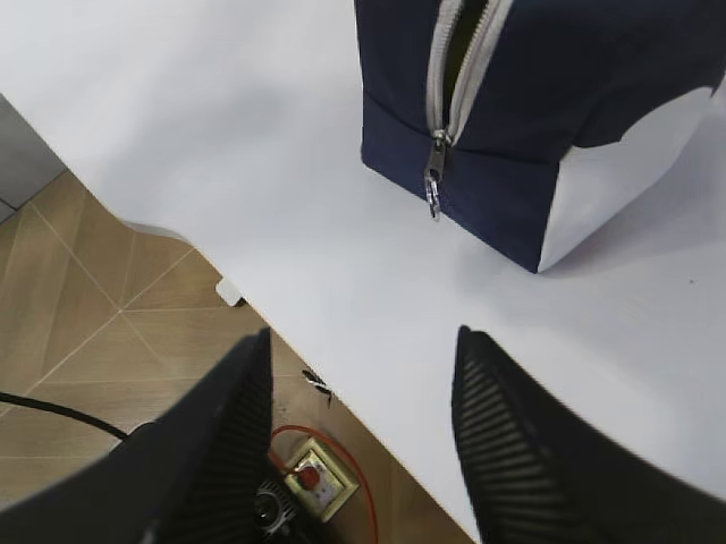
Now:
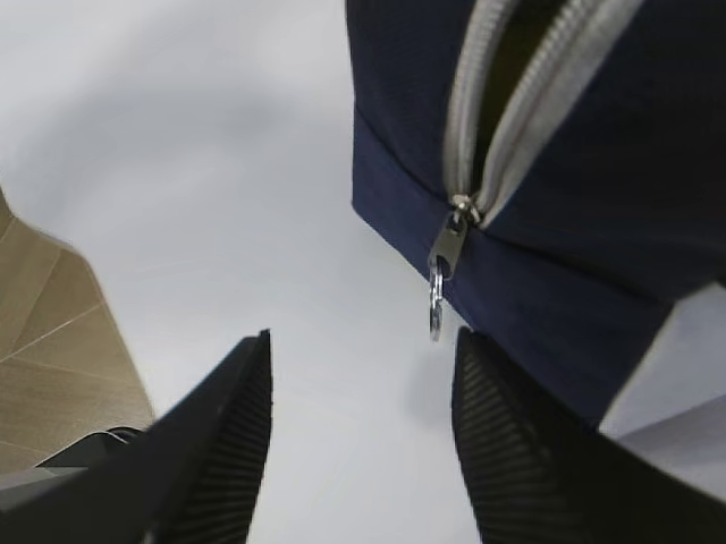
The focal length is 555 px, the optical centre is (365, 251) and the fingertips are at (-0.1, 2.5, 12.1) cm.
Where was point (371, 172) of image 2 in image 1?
[378, 133]
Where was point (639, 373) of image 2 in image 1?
[553, 215]
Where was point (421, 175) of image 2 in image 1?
[414, 123]
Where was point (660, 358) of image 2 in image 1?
[560, 204]
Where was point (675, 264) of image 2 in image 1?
[553, 138]
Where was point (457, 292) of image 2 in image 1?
[445, 193]
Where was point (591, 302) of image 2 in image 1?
[520, 174]
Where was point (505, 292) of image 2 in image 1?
[474, 183]
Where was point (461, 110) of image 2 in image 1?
[435, 76]
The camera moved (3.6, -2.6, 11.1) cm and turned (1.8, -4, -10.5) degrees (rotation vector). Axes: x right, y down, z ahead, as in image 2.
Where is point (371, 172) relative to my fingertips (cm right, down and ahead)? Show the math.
In image 1: (378, 133)
Lens distortion: small
Corrected for the turn = (378, 133) rotated by (-1.8, 4, 10.5) degrees = (436, 158)
Parallax in x = 436 - 371 = 65 px
Pixels from centre = 436 - 365 = 71 px
Depth = (focal length × move right - pixels from centre × move ahead) / parallax = (555 × 3.6 - 71 × 11.1) / 65 = (1998 - 788.1) / 65 = 1209.9 / 65 = 18.6 cm
Right of the camera = (x - centre x) × depth / focal length = (371 - 365) × 18.6 / 555 = 0.2 cm
Down from the camera = (y - centre y) × depth / focal length = (172 - 251) × 18.6 / 555 = -2.6 cm
From the fingertips = (right, down, depth) - fingertips = (0.2, -2.6, 18.6) - (-0.1, 2.5, 12.1) = (0.3, -5.1, 6.5) cm
Between the fingers? no
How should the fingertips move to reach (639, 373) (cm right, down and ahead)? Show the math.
In image 1: (553, 215)
Lens distortion: small
Corrected for the turn = (553, 215) rotated by (-1.8, 4, 10.5) degrees = (599, 271)
Parallax in y = 271 - 373 = -102 px
Pixels from centre = 271 - 251 = 20 px
Depth = (focal length × move down - pixels from centre × move ahead) / parallax = (555 × (-2.6) - 20 × 11.1) / (-102) = (-1443 - 222) / (-102) = -1665 / (-102) = 16.3 cm
Right of the camera = (x - centre x) × depth / focal length = (639 - 365) × 16.3 / 555 = 8.0 cm
Down from the camera = (y - centre y) × depth / focal length = (373 - 251) × 16.3 / 555 = 3.6 cm
From the fingertips = (right, down, depth) - fingertips = (8.0, 3.6, 16.3) - (-0.1, 2.5, 12.1) = (8.1, 1.1, 4.2) cm
Between the fingers? no
